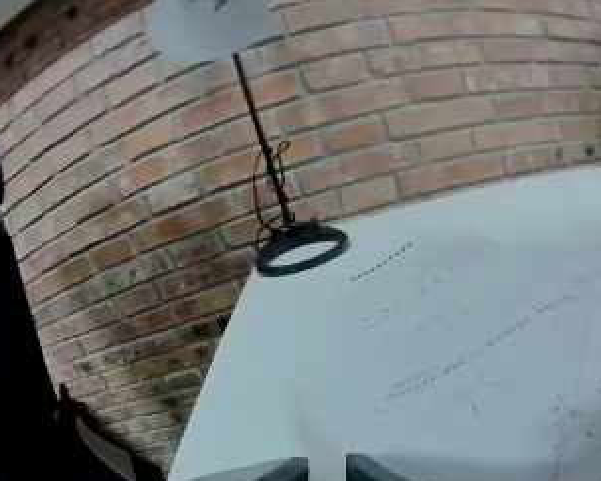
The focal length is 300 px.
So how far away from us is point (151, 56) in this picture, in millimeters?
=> 541
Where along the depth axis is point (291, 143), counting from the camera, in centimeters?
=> 57.8
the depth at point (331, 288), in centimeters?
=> 31.1
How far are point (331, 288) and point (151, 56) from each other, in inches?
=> 22.6
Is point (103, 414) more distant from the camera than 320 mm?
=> Yes
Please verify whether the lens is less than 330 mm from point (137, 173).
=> No
